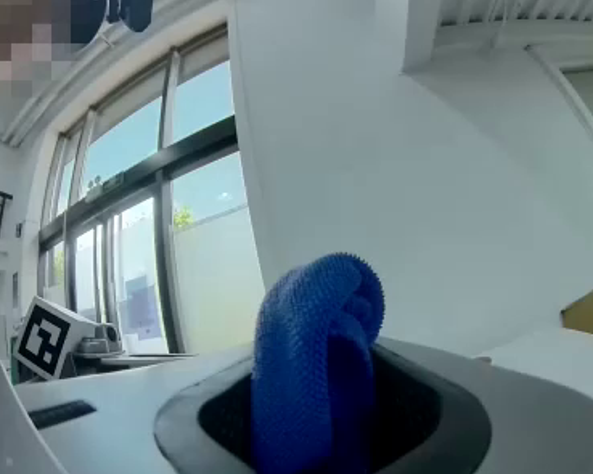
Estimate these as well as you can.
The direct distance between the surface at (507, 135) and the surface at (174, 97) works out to 3.09 meters.
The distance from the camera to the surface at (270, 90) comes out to 1.54 meters.
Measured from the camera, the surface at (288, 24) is 1.65 meters away.
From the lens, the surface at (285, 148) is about 1.41 meters away.
